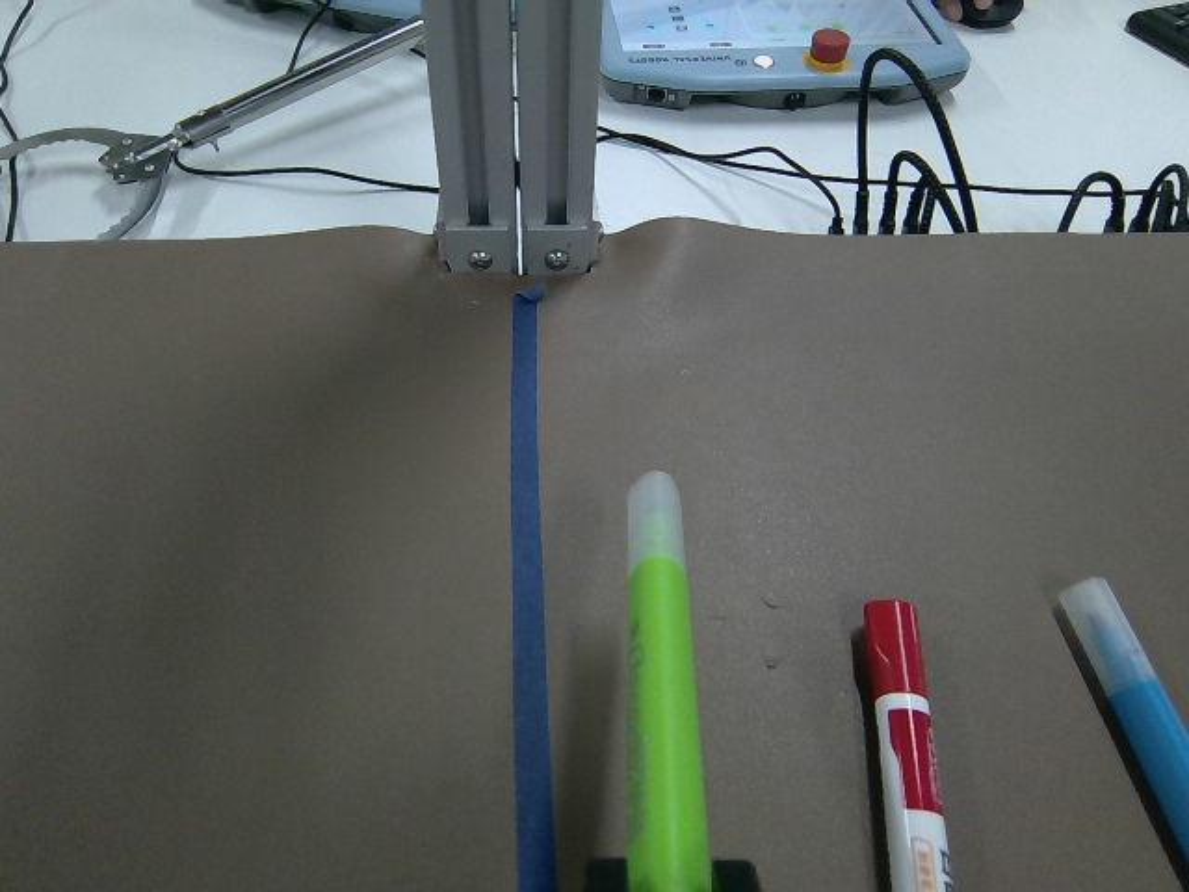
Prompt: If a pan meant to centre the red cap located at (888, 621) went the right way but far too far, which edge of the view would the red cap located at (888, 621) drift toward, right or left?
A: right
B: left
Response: B

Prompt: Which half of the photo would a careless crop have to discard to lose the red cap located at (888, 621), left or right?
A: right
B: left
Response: A

